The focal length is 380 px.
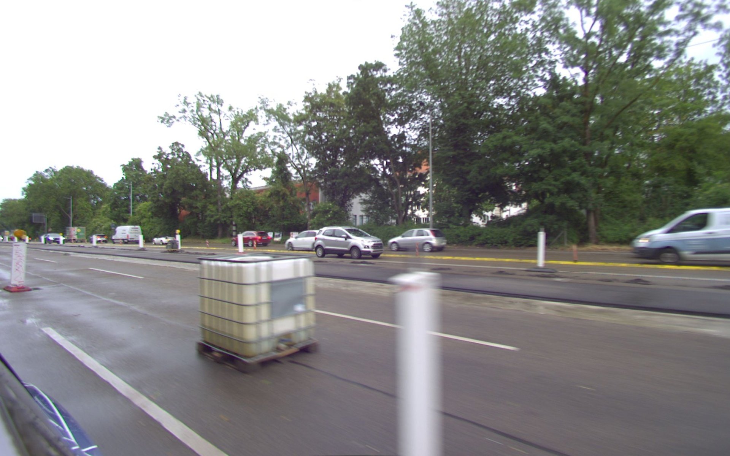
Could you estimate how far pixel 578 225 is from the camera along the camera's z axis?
25.3m

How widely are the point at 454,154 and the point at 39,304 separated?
22.2 meters

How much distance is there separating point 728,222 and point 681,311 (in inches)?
347

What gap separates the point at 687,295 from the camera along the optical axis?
7.69 m

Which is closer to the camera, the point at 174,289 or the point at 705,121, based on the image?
the point at 174,289

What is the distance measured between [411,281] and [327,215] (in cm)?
2325

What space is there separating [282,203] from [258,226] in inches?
383

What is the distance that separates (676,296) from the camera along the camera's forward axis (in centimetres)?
754

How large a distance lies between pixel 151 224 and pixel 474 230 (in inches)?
1981

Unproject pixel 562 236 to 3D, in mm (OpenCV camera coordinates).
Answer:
(12072, 580, 22518)

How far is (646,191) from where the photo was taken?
23.4 m

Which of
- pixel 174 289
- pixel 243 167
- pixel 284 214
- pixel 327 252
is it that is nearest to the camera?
pixel 174 289

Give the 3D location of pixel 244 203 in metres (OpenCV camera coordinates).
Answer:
(-12.35, -2.42, 40.84)

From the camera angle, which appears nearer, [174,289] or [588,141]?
[174,289]

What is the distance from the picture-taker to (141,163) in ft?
222

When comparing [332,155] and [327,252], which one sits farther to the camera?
[332,155]

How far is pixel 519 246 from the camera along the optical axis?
75.4 feet

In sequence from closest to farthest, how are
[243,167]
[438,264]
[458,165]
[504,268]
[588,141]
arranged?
1. [504,268]
2. [438,264]
3. [588,141]
4. [458,165]
5. [243,167]

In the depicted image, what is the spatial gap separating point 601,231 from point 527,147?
687 cm

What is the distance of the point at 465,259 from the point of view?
18.8 m

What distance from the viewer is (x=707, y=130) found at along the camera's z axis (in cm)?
2302

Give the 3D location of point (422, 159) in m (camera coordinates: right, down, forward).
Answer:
(5.04, -5.25, 30.26)

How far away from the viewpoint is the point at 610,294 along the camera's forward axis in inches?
318
